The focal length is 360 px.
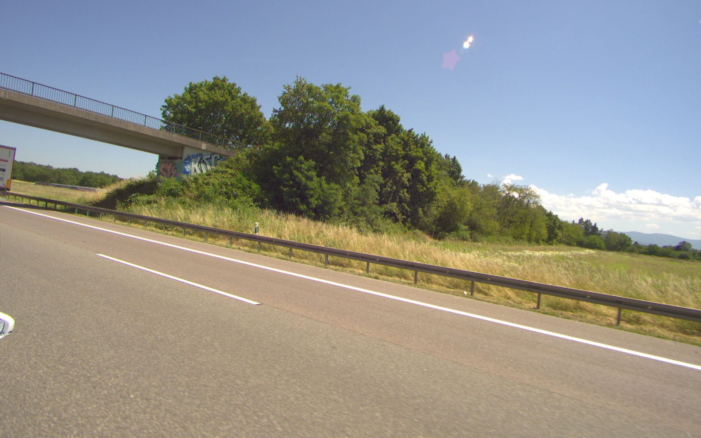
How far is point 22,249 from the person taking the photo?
893 cm

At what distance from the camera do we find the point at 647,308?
11502mm

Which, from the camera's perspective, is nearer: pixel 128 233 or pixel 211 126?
pixel 128 233

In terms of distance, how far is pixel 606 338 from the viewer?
25.4 feet

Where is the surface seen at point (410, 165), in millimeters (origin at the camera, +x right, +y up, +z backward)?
(7625, 7859, -46863)

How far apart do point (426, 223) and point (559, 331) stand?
39332mm

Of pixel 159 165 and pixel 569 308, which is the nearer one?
pixel 569 308

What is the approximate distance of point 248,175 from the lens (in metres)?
33.0

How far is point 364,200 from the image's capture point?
126 ft

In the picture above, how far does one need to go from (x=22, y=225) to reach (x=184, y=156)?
64.3ft

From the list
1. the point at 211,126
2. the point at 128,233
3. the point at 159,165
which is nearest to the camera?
the point at 128,233

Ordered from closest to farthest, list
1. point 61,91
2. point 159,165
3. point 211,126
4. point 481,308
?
point 481,308, point 61,91, point 159,165, point 211,126

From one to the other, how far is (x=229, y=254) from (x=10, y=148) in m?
21.7

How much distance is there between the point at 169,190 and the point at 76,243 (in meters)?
20.5

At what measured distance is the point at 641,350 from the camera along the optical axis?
23.2ft

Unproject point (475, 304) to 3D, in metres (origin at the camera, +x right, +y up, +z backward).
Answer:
(3.43, -2.03, -10.05)

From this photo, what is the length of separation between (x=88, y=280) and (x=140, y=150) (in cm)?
3171

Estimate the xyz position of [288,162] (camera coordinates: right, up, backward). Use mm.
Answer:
(-5351, 5446, -30613)

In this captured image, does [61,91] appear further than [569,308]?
Yes

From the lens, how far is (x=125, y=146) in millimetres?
31494

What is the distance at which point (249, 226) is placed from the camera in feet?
74.1

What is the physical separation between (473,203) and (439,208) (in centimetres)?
536

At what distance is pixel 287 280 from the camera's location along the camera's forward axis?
9720mm
